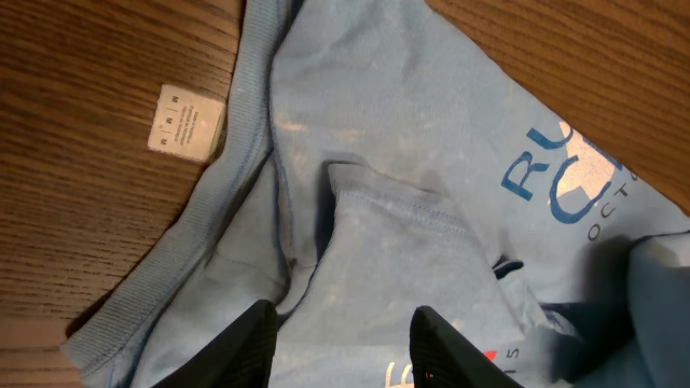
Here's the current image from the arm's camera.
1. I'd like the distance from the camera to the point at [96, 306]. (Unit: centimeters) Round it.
Somewhere near 15 centimeters.
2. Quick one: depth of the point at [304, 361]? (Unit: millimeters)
Roughly 199 millimeters from the viewpoint.
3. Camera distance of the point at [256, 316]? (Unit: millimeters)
Its depth is about 81 millimeters.
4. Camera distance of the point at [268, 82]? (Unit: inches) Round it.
Roughly 6 inches.
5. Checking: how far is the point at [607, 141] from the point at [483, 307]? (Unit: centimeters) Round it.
Estimated: 15 centimeters.
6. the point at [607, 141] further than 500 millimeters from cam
No.
